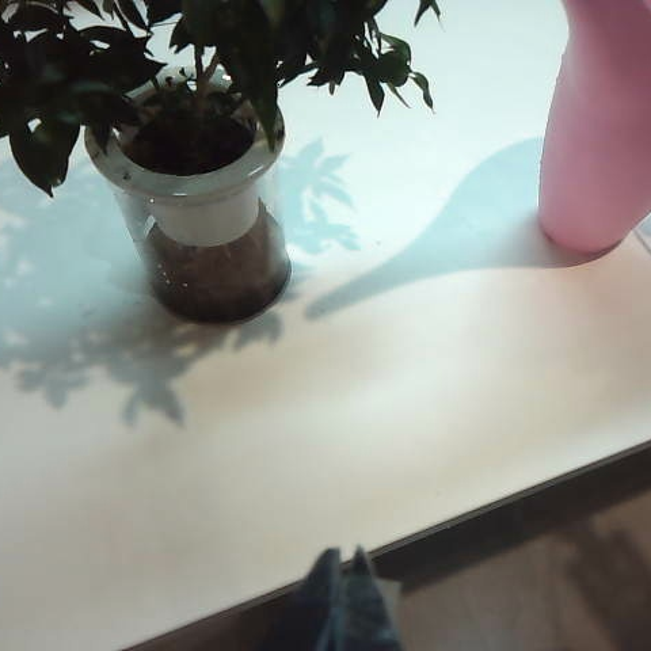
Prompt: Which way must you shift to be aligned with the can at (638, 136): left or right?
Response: To grasp the can at (638, 136), the jaws have to slide right.

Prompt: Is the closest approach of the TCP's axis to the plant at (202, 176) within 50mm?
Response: no

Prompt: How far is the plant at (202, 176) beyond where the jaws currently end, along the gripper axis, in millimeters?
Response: Along where the gripper points, the separation between its tips and the plant at (202, 176) is 272mm.

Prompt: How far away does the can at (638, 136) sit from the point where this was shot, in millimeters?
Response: The distance between the lens and the can at (638, 136) is 382mm.

